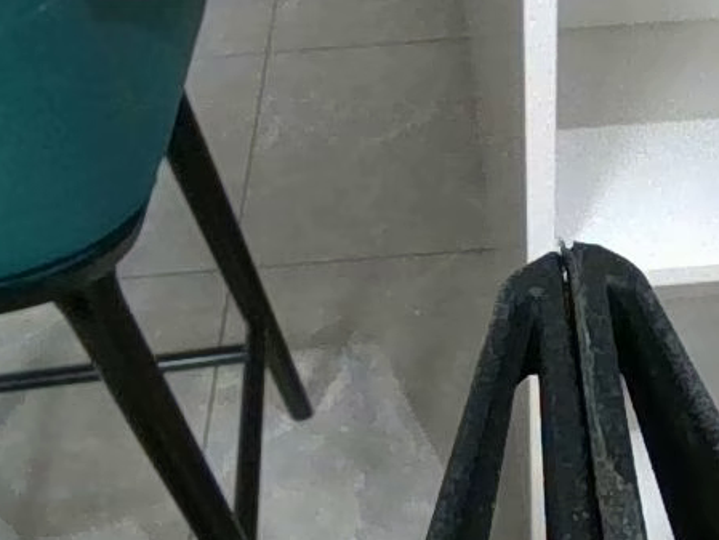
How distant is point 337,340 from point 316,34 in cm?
79.4

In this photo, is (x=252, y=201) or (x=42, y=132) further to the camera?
(x=252, y=201)

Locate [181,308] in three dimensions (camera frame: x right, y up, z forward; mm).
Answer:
(-232, -52, 1391)

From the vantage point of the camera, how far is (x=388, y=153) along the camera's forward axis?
1588 mm

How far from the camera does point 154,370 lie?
72.3 cm

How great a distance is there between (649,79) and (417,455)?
0.515 metres

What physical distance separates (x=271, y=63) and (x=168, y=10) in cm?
114.2

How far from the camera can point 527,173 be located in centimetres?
60.2

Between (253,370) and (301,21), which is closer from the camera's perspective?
(253,370)

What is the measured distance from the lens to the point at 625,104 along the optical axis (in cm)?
79.8

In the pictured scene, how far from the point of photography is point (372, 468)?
113.9 centimetres

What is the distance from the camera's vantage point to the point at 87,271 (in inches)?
24.64

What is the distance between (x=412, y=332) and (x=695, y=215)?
2.092 feet

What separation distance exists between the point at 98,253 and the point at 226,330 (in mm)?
731

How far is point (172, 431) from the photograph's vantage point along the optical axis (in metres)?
0.738

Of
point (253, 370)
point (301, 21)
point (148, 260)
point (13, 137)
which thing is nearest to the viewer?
point (13, 137)

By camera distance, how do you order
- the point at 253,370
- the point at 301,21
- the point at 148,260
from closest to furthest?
1. the point at 253,370
2. the point at 148,260
3. the point at 301,21

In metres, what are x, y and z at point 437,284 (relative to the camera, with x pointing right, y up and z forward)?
(0.105, -0.020, 1.353)

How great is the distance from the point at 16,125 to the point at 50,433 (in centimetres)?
78.5

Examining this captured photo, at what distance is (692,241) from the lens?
0.668 meters

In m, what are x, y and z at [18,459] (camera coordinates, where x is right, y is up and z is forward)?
(-0.391, -0.220, 1.222)

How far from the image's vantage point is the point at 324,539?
1076mm
